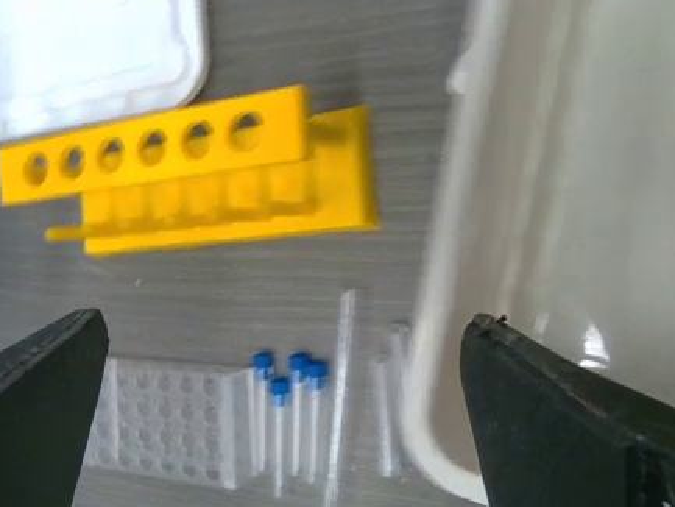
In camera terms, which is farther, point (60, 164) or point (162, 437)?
point (162, 437)

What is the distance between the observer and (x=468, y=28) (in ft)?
1.325

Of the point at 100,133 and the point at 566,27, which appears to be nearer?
the point at 566,27

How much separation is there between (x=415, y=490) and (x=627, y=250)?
0.633 feet

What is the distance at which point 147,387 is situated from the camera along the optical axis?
1.649ft

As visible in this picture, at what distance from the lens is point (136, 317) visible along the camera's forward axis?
20.01 inches

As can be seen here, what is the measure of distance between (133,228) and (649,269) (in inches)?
13.33

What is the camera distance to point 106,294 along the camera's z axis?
20.41 inches

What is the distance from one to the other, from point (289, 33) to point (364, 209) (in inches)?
5.22

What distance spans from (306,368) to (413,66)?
8.02 inches

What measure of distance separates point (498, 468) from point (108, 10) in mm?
485

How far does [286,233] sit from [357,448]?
148 mm

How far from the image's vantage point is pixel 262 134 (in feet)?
1.170

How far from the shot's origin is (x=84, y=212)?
19.96 inches

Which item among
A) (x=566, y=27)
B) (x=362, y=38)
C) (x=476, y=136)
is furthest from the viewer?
(x=362, y=38)

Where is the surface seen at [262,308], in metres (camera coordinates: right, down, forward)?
(-0.052, 0.038, 0.465)

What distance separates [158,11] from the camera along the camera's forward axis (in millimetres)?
484

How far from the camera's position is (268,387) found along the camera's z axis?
458mm

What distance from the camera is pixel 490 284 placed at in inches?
13.06

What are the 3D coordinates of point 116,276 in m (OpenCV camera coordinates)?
(-0.173, 0.018, 0.514)

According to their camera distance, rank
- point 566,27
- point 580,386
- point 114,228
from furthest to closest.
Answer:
1. point 114,228
2. point 566,27
3. point 580,386

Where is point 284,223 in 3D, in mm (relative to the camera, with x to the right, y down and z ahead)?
(-35, -20, 440)

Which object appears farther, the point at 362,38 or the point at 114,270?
the point at 114,270
